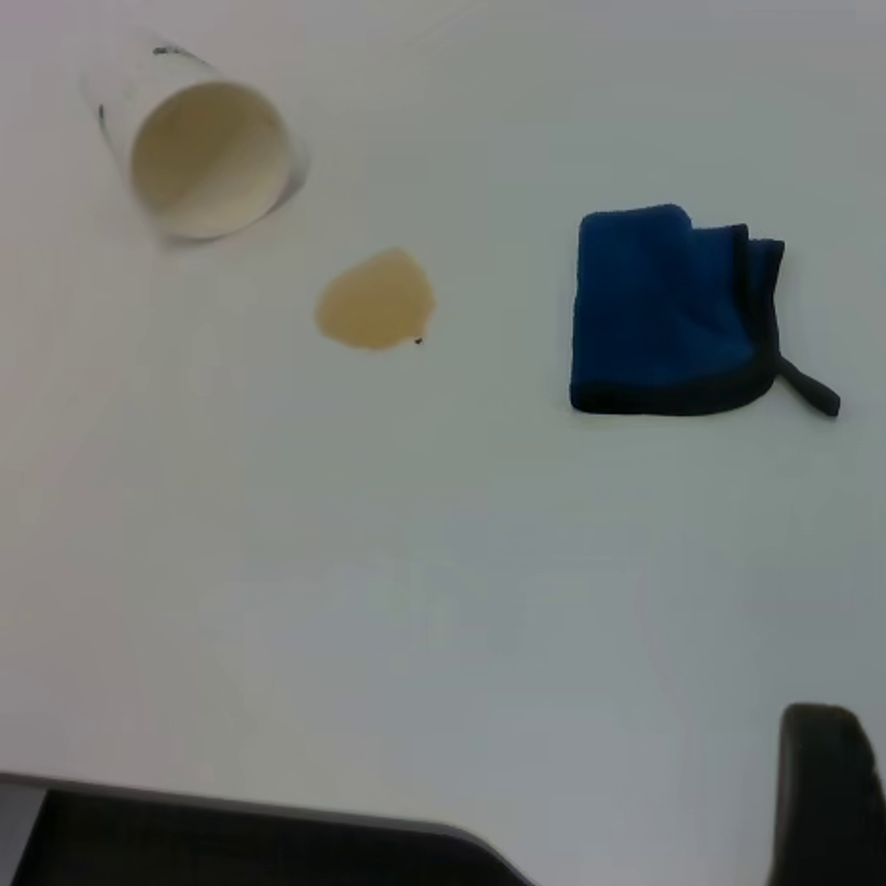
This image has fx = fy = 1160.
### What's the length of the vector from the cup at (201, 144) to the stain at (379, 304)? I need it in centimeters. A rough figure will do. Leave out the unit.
13

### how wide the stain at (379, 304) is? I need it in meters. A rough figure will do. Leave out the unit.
0.06

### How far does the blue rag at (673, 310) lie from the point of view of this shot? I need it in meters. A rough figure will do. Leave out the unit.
0.59

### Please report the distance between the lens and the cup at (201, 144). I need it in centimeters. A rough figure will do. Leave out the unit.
63

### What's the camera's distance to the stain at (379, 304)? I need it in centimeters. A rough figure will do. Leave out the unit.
61

